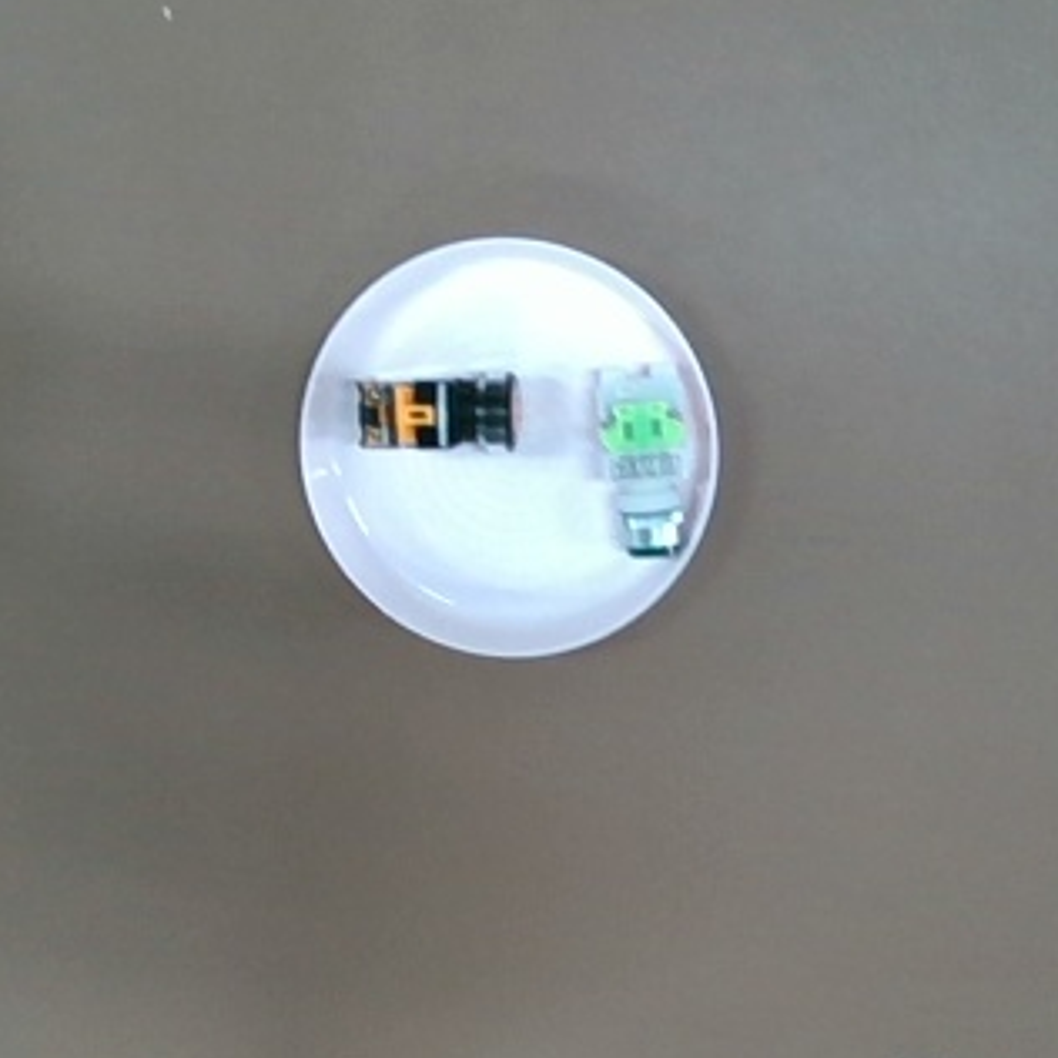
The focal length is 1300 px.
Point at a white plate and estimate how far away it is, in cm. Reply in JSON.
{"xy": [490, 550], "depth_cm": 59.4}
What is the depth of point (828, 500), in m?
0.581
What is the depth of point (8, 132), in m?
0.564
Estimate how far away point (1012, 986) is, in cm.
63.7
